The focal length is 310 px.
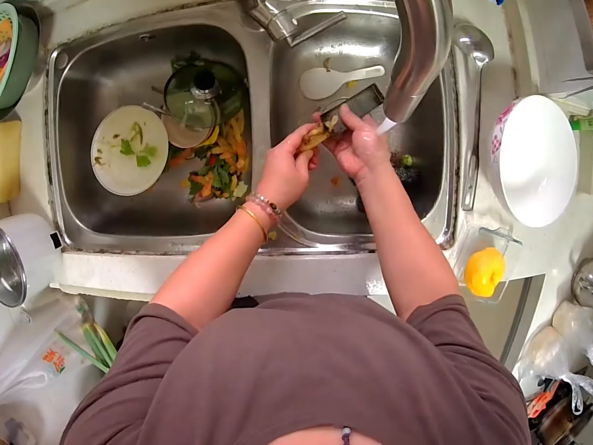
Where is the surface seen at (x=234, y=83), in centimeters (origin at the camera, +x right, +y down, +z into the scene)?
(-12.3, -28.7, 58.6)

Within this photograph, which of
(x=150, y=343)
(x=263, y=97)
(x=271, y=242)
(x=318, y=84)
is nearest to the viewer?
(x=150, y=343)

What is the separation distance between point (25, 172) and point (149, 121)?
11.77 inches

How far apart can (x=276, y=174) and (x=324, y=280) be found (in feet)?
0.651

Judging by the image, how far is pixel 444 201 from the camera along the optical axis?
1.663ft

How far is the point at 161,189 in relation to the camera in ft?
2.102

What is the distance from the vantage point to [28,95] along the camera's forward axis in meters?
0.417

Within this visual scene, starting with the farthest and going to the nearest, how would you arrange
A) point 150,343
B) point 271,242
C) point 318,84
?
point 318,84
point 271,242
point 150,343

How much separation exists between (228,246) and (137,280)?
0.925 ft

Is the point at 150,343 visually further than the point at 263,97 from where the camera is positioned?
No

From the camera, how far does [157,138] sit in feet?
1.834

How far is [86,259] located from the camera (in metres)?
0.502

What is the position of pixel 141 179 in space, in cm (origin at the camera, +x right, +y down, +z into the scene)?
(-31.5, -8.7, 57.1)

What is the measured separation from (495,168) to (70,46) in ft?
2.564

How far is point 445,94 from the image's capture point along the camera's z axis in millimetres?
461

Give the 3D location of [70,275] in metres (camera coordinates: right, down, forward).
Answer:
(-0.461, 0.117, 0.508)

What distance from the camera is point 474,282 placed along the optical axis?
0.463 meters

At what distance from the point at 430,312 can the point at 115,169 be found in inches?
25.03

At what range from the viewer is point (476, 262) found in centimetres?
45.9

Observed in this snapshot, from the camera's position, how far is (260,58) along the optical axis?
44.8 centimetres

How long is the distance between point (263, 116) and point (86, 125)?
1.429ft

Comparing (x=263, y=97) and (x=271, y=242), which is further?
(x=271, y=242)
